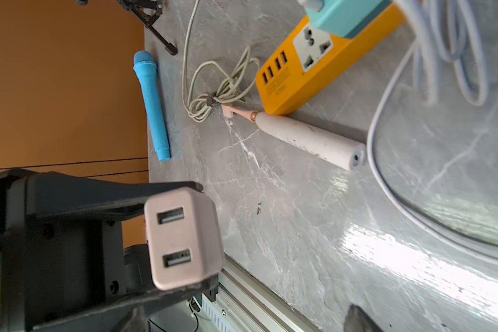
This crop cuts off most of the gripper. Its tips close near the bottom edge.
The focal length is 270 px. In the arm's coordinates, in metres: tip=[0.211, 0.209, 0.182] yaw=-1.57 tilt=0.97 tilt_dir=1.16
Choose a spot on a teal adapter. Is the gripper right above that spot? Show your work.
Teal adapter: at (353, 1)
Where the gripper would land: (430, 227)
Gap right in the picture ≈ -0.032 m
Gap up in the picture ≈ 0.137 m
Picture right, in the arm's axes = (cos(yaw), sin(yaw)) = (cos(-1.57), sin(-1.57)) = (0.001, -1.000)
Picture up, in the arm's axes = (-sin(yaw), cos(yaw)) = (1.000, 0.001)
Move = gap right × picture right + gap up × picture up = -0.032 × (0.001, -1.000) + 0.137 × (1.000, 0.001) = (0.137, 0.032) m
Target = tip + move = (0.211, 0.209) + (0.137, 0.032) = (0.348, 0.241) m
Distance to move = √(0.137² + 0.032²) = 0.141 m
Lined up (within 0.02 m)? 0.141 ≥ 0.02, so no
